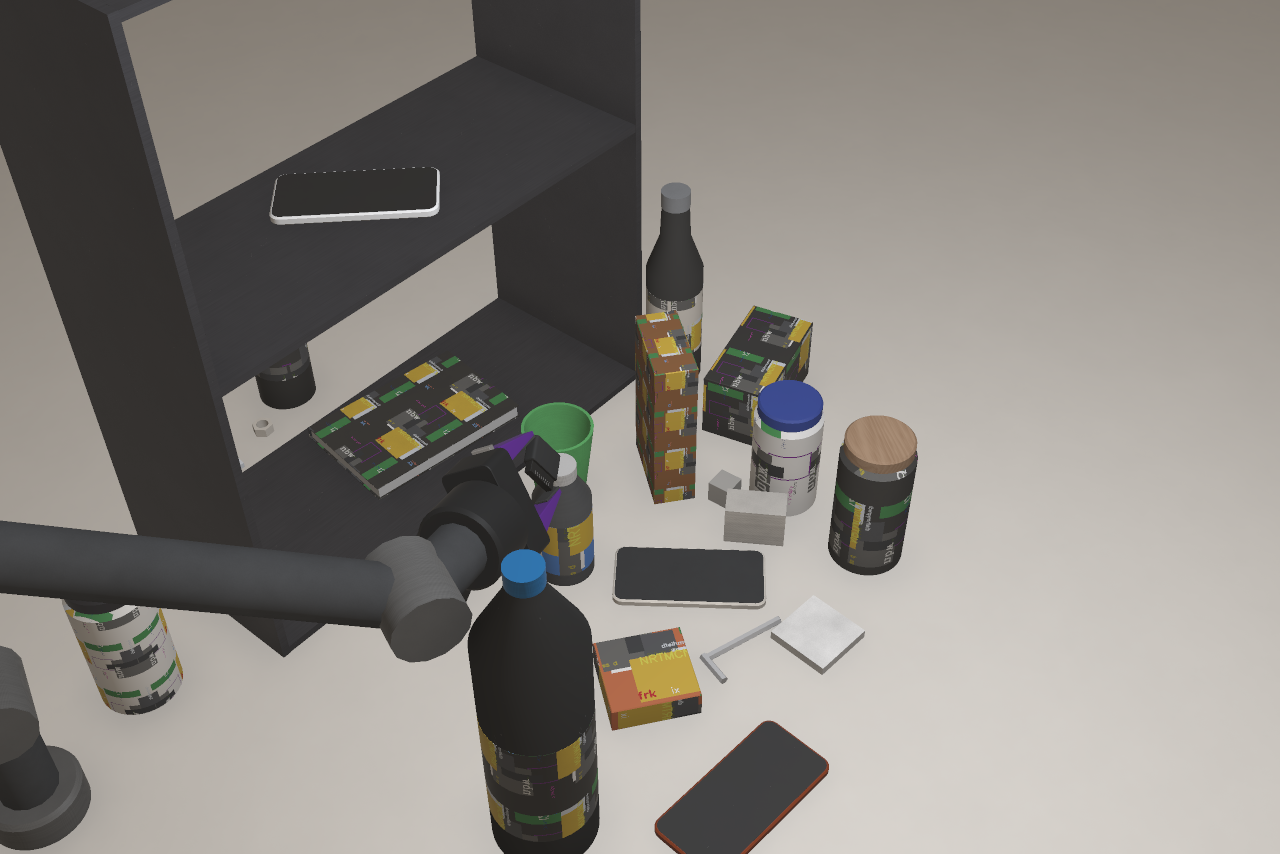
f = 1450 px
(1) Looking at this photo, what's the depth of the block near 721,487?
(A) 143 centimetres
(B) 70 centimetres
(C) 16 centimetres
(D) 34 centimetres
Solution: (A)
(2) Distance of the surface at 96,442 from the lens?
(A) 151 centimetres
(B) 258 centimetres
(C) 89 centimetres
Solution: (A)
(3) distance from camera to the surface at 262,480?
(A) 277 centimetres
(B) 146 centimetres
Solution: (B)
(4) Between the phone near 355,195 and the surface at 281,155, what's closest to the camera?
(A) the phone near 355,195
(B) the surface at 281,155
Solution: (A)
(5) Estimate the distance from the camera to the plug near 541,463.
(A) 282 centimetres
(B) 185 centimetres
(C) 80 centimetres
(D) 122 centimetres
Solution: (D)
(6) Which one is more in the foreground, the surface at 609,353 or the surface at 920,790?
(A) the surface at 609,353
(B) the surface at 920,790
Solution: (B)
(7) Please estimate how far the plug near 541,463 lies from the bottle near 569,528.
(A) 6 centimetres
(B) 12 centimetres
Solution: (B)
